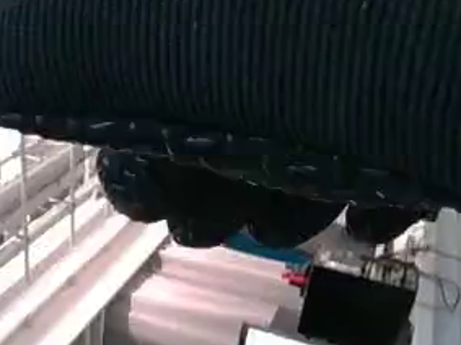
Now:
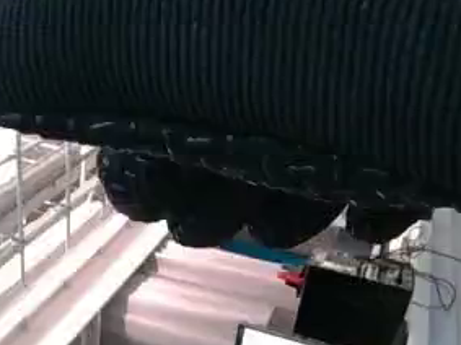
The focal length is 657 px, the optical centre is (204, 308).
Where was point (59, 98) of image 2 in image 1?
on the gripper
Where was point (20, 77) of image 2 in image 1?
on the gripper
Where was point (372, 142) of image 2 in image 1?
on the gripper
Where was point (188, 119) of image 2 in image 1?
on the gripper
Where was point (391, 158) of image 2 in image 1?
on the gripper
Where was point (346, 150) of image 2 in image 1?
on the gripper
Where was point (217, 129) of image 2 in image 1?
on the gripper
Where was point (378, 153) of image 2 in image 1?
on the gripper
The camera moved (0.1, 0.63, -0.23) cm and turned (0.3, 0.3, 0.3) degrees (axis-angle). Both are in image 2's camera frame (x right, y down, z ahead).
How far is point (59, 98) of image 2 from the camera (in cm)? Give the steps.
Match in image 1: it moves with the camera, so can't triangulate
Estimated depth: about 7.5 cm
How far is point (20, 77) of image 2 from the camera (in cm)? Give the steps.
Match in image 1: it moves with the camera, so can't triangulate
Estimated depth: about 7.5 cm
